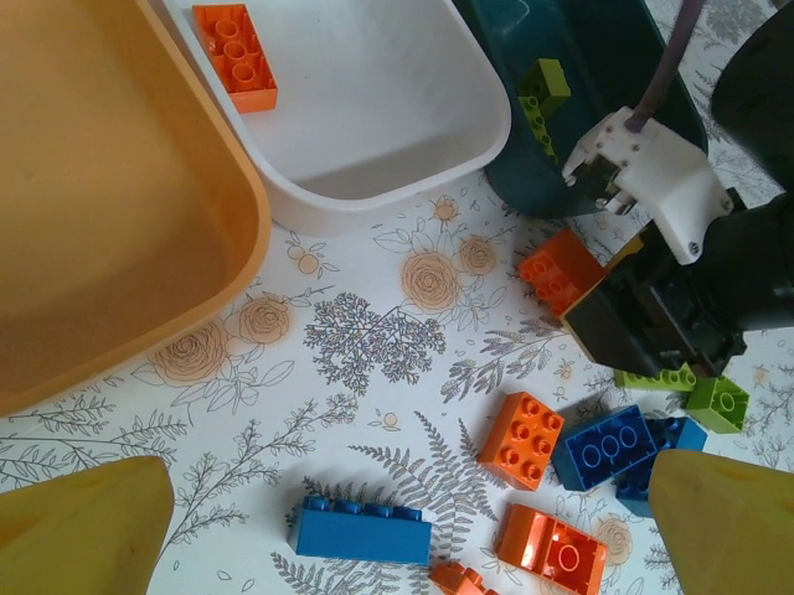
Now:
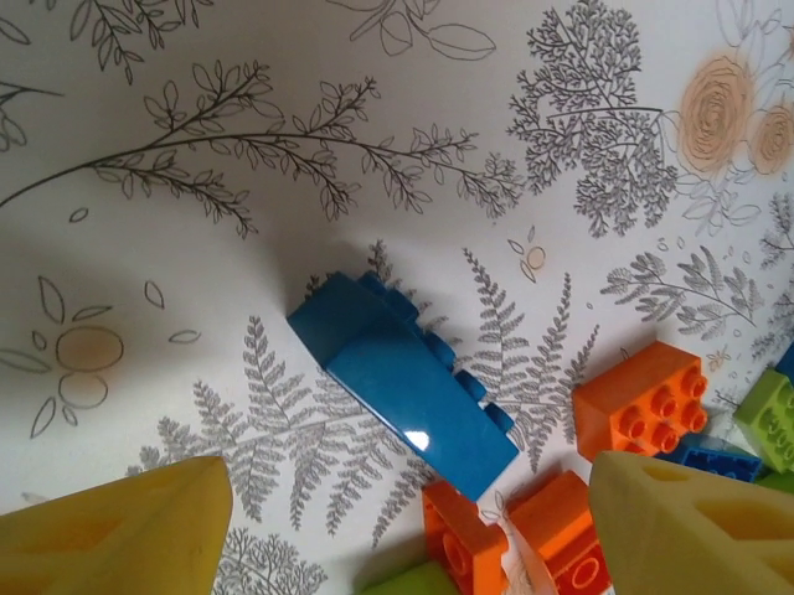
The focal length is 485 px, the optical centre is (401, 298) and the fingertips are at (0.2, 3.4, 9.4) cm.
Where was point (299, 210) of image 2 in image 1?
[260, 492]
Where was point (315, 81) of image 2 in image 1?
[230, 440]
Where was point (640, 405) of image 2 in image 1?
[507, 443]
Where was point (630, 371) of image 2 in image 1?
[498, 425]
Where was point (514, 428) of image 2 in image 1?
[457, 506]
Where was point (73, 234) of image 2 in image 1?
[179, 575]
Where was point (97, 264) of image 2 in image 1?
[194, 580]
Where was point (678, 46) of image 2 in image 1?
[380, 278]
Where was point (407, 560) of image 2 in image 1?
out of view
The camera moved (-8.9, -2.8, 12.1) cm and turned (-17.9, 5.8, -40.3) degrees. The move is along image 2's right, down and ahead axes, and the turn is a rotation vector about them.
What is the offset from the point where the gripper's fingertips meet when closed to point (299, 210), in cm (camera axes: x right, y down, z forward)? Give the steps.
Match in image 1: (260, 492)
Lens distortion: small
Corrected for the turn = (260, 492) rotated by (17.9, -5.8, 40.3) degrees = (172, 196)
Shift in x = 172 - 299 = -127 px
Pixels from centre = 172 - 401 = -229 px
Depth = (focal length · move right - pixels from centre · move ahead) / shift = (485 · (-8.9) - (-229) · 12.1) / (-127) = (-4316.5 - (-2770.9)) / (-127) = -1545.6 / (-127) = 12.2 cm
Right of the camera = (x - centre x) · depth / focal length = (299 - 401) · 12.2 / 485 = -2.6 cm
Down from the camera = (y - centre y) · depth / focal length = (210 - 298) · 12.2 / 485 = -2.2 cm
Offset = (right, down, depth) - fingertips = (-2.6, -2.2, 12.2) - (0.2, 3.4, 9.4) = (-2.8, -5.6, 2.8) cm
If I closed now, would that point be between the fingertips? no
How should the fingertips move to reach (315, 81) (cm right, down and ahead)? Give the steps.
Match in image 1: (230, 440)
Lens distortion: small
Corrected for the turn = (230, 440) rotated by (17.9, -5.8, 40.3) degrees = (174, 133)
Shift in x = 174 - 315 = -141 px
Pixels from centre = 174 - 401 = -227 px
Depth = (focal length · move right - pixels from centre · move ahead) / shift = (485 · (-8.9) - (-227) · 12.1) / (-141) = (-4316.5 - (-2746.7)) / (-141) = -1569.8 / (-141) = 11.1 cm
Right of the camera = (x - centre x) · depth / focal length = (315 - 401) · 11.1 / 485 = -2.0 cm
Down from the camera = (y - centre y) · depth / focal length = (81 - 298) · 11.1 / 485 = -5.0 cm
Offset = (right, down, depth) - fingertips = (-2.0, -5.0, 11.1) - (0.2, 3.4, 9.4) = (-2.2, -8.4, 1.7) cm
If I closed now, would that point be between the fingertips? no
